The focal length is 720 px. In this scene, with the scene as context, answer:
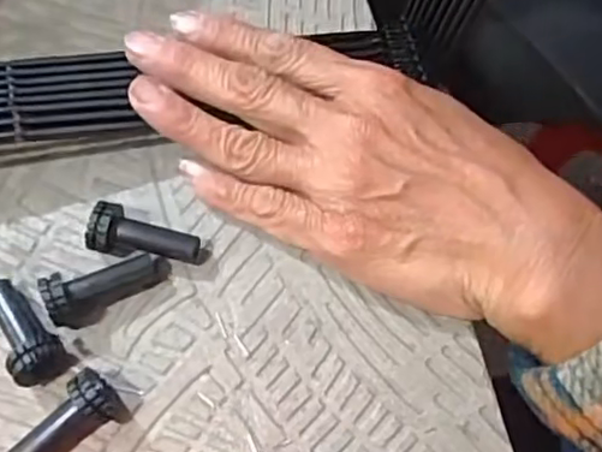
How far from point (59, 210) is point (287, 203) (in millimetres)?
87

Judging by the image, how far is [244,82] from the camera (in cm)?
25.3

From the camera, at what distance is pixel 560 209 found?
230 millimetres

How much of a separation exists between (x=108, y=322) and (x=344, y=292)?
0.082 metres

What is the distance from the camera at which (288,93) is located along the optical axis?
25.0 centimetres

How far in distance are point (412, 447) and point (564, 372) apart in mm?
54

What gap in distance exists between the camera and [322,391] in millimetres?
241

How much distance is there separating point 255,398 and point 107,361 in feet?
0.172

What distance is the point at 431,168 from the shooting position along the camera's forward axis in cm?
23.5

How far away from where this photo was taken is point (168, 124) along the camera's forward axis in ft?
0.835

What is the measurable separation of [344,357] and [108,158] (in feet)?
0.383

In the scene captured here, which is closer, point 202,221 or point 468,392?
point 468,392

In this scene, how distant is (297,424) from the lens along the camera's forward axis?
0.779 feet

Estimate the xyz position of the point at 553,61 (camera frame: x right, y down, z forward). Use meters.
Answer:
(0.189, -0.123, 0.537)

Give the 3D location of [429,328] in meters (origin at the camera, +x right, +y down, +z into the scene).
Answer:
(0.044, 0.035, 0.246)

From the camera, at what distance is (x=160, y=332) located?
25.2 cm

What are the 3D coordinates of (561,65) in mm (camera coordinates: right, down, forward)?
(196, -120, 536)

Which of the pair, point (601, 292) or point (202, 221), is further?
point (202, 221)

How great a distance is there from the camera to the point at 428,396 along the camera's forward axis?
9.38 inches

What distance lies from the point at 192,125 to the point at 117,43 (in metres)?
0.071

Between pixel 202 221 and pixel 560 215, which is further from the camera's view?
pixel 202 221
